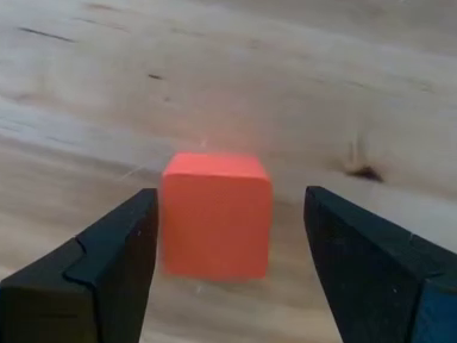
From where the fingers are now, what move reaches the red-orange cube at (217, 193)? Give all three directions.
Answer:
left 0.2 in, up 0.2 in and back 0.1 in
